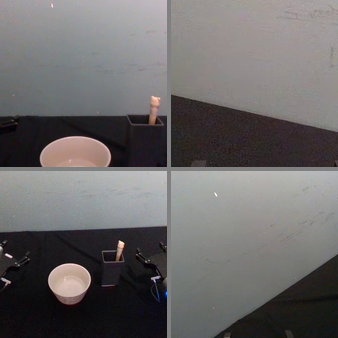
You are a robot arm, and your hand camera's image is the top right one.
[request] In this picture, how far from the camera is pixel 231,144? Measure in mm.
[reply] 377 millimeters
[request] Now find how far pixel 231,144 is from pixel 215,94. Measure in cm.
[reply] 9.3 centimeters
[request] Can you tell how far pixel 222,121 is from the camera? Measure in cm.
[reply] 40.7 centimeters
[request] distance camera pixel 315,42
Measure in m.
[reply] 0.395 meters
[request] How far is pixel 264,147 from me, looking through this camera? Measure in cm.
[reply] 38.1 centimeters
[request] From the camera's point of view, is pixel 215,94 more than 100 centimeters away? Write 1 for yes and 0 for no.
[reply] 0
